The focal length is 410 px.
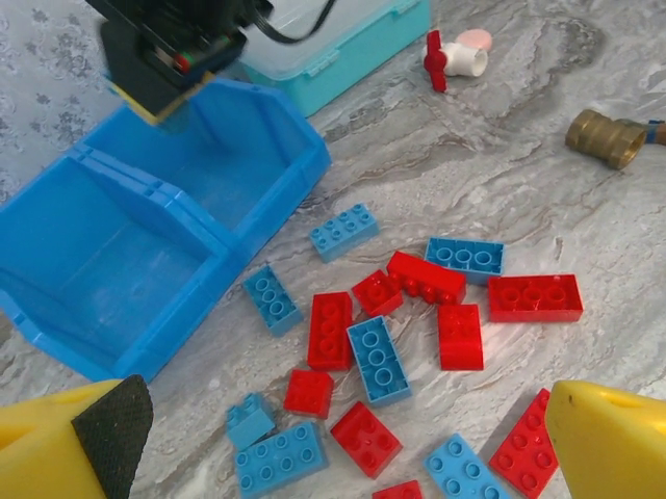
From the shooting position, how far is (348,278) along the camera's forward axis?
0.391 metres

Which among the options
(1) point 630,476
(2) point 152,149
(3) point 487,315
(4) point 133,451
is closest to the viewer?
(1) point 630,476

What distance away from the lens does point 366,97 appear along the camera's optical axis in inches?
21.55

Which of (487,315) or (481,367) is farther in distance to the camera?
(487,315)

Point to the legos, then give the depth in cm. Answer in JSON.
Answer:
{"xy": [378, 359], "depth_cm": 32.3}

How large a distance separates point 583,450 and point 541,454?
213mm

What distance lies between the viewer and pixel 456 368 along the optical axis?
31.1 cm

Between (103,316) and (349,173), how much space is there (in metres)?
0.317

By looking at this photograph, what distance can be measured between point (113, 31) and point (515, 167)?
0.359 metres

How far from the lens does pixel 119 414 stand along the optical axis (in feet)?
0.271

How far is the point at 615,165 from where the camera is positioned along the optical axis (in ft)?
1.221

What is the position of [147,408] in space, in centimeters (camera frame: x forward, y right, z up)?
(9.4, -4.4, -3.7)

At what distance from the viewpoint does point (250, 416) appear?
303mm

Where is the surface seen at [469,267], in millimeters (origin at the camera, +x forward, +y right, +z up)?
(348, 112, -15)

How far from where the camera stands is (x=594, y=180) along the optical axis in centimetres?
37.8

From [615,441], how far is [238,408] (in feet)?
0.972

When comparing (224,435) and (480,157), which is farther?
(480,157)

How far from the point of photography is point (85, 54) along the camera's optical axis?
0.483m
